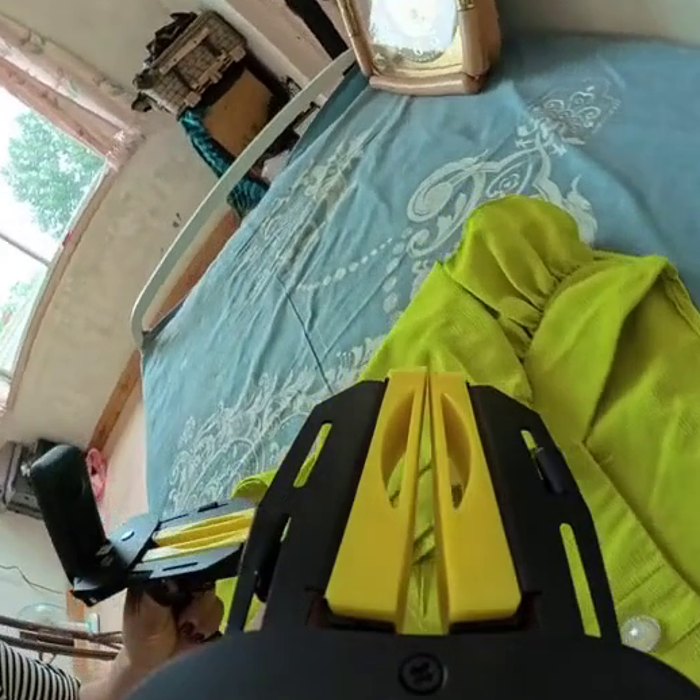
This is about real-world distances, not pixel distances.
The distance separating the point at (165, 169) and the point at (285, 99) is roughly 1.03 metres.
The estimated depth of the point at (283, 229) from the camera is 0.73 metres.
In this photo, of the point at (285, 99) and the point at (125, 233), the more distant one is the point at (125, 233).
From where the picture was taken, the point at (229, 104) is about 1.96 metres away.
